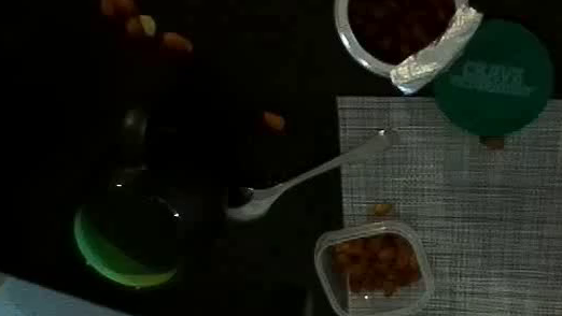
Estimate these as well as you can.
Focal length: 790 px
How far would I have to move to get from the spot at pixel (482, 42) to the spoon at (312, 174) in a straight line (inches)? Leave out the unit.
6.8
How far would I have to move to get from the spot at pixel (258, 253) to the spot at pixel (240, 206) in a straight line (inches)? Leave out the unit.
2.0
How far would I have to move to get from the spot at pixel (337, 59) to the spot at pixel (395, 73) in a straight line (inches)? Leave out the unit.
3.0
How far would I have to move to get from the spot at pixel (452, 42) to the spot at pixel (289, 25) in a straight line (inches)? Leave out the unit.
5.0
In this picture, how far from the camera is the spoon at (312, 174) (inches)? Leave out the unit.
25.2
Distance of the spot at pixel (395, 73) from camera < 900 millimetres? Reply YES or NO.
YES
